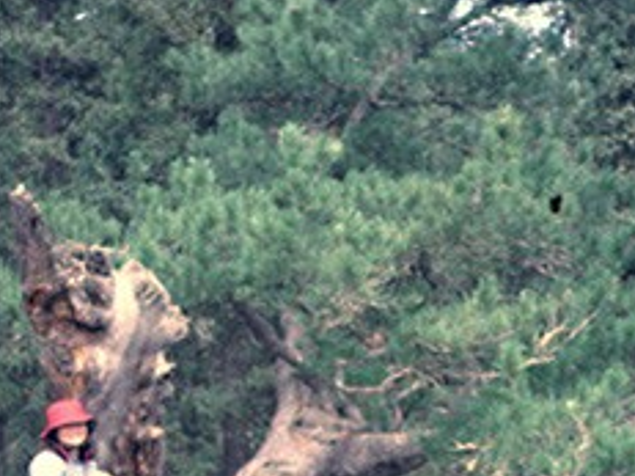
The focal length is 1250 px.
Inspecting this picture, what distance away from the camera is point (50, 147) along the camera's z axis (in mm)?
18693

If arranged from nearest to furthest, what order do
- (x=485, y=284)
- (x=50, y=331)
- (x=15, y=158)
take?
1. (x=50, y=331)
2. (x=485, y=284)
3. (x=15, y=158)

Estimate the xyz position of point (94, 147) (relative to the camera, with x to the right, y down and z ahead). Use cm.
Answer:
(-311, -125, 1813)

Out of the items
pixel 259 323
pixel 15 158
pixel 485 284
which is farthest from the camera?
pixel 15 158

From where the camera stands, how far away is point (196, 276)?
41.4 ft

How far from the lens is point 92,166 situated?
59.1 ft

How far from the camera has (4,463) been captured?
21331 mm

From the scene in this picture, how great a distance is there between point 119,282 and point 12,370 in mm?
7681

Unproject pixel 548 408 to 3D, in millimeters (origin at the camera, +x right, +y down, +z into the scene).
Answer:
(2266, 1668, 12111)

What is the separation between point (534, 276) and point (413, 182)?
2243mm

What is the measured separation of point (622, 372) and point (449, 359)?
1.76 meters

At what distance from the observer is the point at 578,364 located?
1345cm

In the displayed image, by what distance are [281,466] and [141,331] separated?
4.31 m

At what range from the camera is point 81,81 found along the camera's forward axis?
67.5 ft

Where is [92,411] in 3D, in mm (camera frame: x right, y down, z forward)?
(-1965, 1520, 11054)

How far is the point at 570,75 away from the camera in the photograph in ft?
51.9

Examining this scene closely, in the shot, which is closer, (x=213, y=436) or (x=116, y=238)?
(x=116, y=238)

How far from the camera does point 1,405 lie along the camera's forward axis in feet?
60.2

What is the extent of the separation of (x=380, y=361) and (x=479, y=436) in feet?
4.49

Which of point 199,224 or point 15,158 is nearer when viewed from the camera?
point 199,224

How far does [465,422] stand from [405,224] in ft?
7.64

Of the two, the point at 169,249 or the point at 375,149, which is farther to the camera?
the point at 375,149

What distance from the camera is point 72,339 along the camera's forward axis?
10841 millimetres
